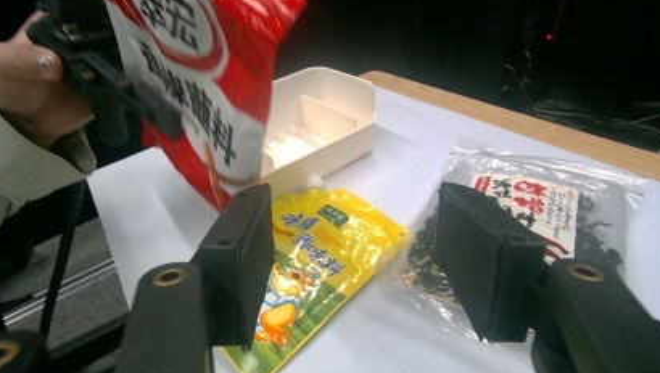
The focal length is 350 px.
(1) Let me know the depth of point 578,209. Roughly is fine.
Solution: roughly 327 mm
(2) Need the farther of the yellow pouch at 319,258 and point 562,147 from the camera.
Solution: point 562,147
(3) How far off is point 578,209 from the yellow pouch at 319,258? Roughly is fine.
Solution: roughly 246 mm
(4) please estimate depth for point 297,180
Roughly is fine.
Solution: roughly 410 mm
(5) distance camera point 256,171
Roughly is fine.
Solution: roughly 190 mm
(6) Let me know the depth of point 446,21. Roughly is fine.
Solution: roughly 1630 mm
